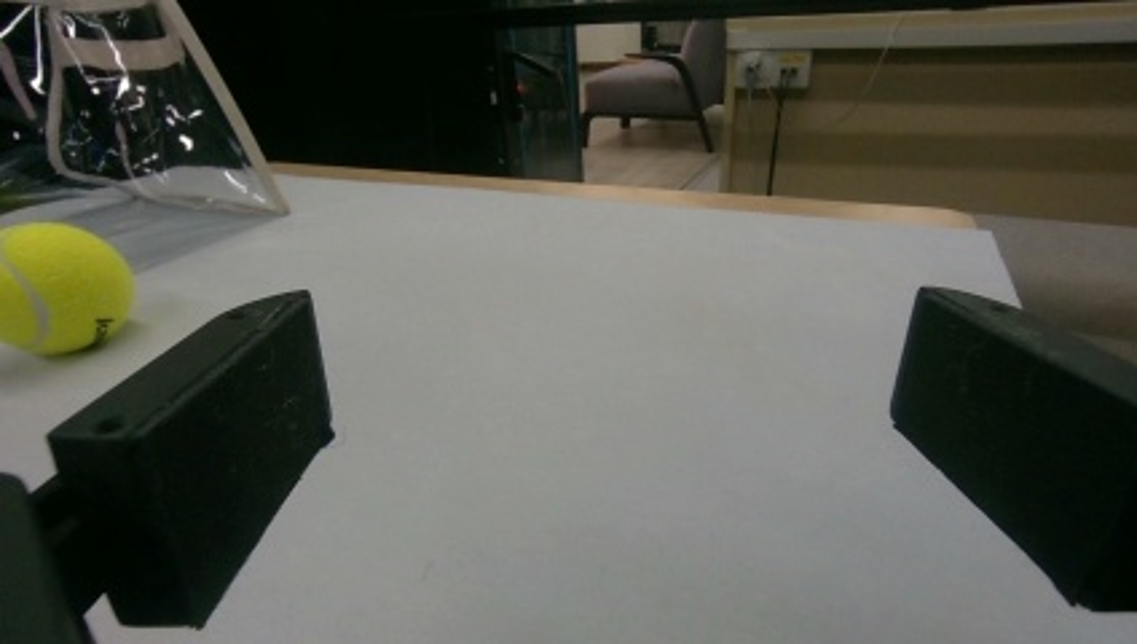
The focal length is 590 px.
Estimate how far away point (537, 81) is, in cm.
178.7
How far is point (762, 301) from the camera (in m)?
0.299
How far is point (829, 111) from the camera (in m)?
1.398
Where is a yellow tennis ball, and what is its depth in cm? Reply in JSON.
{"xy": [65, 272], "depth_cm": 27.8}
